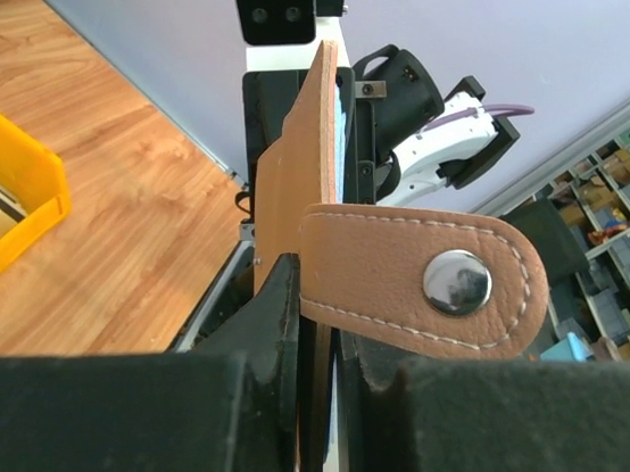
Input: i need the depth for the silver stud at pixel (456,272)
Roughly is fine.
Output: 0.09 meters
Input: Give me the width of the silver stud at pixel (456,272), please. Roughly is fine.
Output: 0.01 meters
